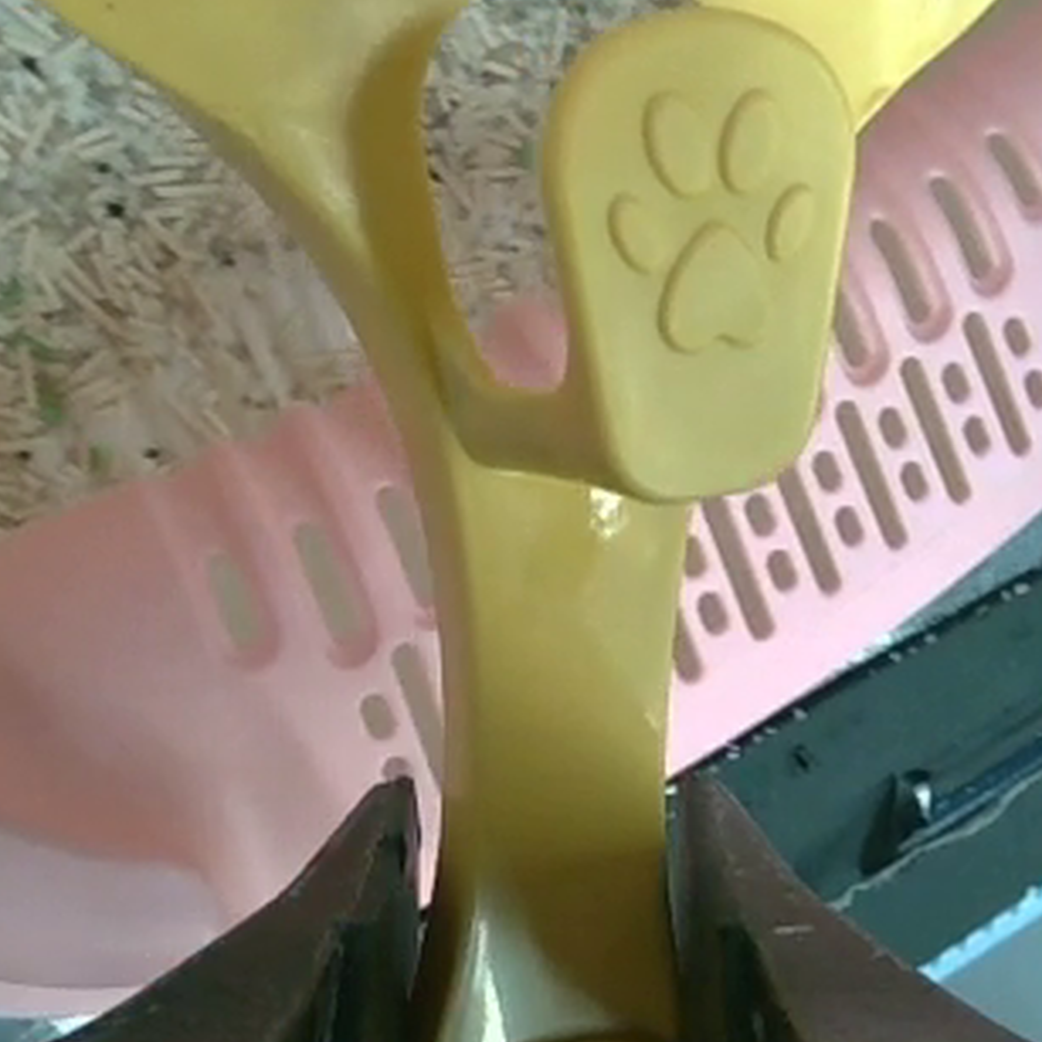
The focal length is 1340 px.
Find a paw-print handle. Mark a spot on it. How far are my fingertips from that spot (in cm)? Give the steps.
Where the fingertips would meet: pixel (550, 809), depth: about 14.9 cm
Paw-print handle: pixel (697, 154), depth: about 8.0 cm
Forward = object depth - fingertip depth = 8.0 - 14.9 = -6.9 cm
Right of the fingertips: about 1.0 cm
Down from the fingertips: about -4.9 cm
Distance = sqrt(forward^2 + right^2 + down^2) = sqrt((-6.9)^2 + 1.0^2 + (-4.9)^2) = 8.5 cm
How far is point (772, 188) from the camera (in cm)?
8.3
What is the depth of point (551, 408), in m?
0.092
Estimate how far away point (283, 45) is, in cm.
8.4
